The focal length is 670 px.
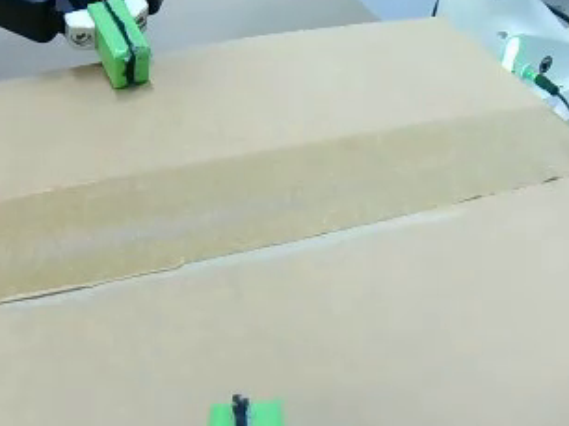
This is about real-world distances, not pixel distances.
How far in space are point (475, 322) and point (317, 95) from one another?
13.0 cm

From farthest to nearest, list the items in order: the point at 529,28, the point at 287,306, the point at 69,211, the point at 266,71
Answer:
the point at 529,28
the point at 266,71
the point at 69,211
the point at 287,306

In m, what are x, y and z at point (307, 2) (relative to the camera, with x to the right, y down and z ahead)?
(0.026, -0.199, 0.620)

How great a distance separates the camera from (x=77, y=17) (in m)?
0.28

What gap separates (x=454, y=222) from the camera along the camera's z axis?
8.97 inches

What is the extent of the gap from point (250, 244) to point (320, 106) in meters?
0.09

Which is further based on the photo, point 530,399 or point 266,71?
point 266,71

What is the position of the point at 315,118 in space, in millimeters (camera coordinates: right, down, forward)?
(13, -38, 272)

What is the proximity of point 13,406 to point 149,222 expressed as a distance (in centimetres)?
8.0

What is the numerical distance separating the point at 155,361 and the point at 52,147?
4.45 inches

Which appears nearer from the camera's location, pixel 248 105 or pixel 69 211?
pixel 69 211

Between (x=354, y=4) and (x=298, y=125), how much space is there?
398mm

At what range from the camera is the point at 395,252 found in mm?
216

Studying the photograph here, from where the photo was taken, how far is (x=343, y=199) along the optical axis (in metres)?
0.23

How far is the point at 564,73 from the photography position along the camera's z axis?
77.5cm

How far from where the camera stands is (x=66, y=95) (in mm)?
282

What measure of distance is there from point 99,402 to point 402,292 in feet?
0.31

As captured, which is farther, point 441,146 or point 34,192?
point 441,146

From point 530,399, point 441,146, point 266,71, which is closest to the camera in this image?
point 530,399

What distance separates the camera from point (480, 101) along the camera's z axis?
29.1cm

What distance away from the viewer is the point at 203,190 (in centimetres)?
23.5

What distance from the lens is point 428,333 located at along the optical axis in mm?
191

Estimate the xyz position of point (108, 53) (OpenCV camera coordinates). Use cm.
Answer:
(-7.4, -7.0, 27.9)
